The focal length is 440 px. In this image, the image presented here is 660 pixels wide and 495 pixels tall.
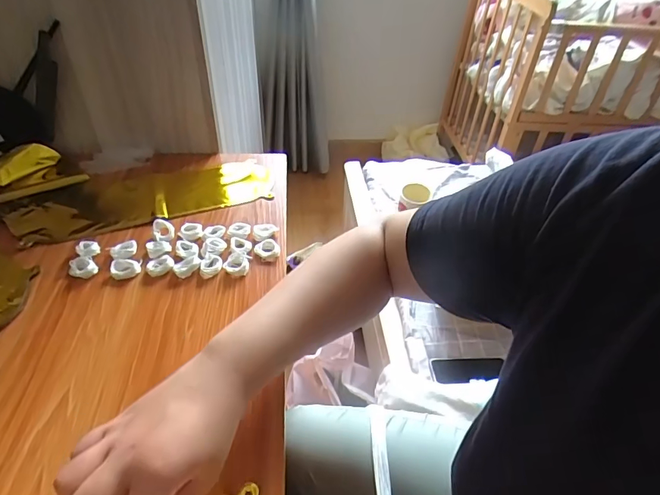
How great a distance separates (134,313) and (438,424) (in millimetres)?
412

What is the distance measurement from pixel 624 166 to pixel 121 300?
1.567 feet

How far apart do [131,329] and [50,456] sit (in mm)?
134

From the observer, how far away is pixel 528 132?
140.0 centimetres

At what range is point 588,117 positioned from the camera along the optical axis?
1380mm

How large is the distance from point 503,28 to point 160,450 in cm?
158.9

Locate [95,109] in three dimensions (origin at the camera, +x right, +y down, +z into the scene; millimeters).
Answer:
(-366, -216, 680)

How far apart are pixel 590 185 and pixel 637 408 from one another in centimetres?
11.7

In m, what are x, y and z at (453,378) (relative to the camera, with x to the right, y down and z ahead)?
(0.247, 0.263, 0.872)

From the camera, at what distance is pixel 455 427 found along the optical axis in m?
0.59

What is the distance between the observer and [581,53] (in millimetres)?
1301

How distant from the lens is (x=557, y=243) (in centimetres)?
25.4

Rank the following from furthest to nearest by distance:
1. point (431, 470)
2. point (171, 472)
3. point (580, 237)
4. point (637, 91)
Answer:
point (637, 91), point (431, 470), point (171, 472), point (580, 237)

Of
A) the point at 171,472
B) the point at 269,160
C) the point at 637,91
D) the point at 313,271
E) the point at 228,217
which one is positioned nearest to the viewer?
the point at 171,472

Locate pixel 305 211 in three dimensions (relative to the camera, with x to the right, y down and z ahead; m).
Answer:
(-0.105, -0.154, 1.867)

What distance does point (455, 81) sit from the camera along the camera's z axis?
174.7 centimetres

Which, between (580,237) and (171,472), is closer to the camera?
(580,237)

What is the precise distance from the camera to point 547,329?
0.26 meters

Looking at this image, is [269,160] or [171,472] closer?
[171,472]

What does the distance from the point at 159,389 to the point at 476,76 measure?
160.4cm

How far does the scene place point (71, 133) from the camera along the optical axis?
0.69 metres

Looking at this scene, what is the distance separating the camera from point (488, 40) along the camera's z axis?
1.52 m

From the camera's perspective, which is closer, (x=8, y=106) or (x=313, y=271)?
(x=313, y=271)
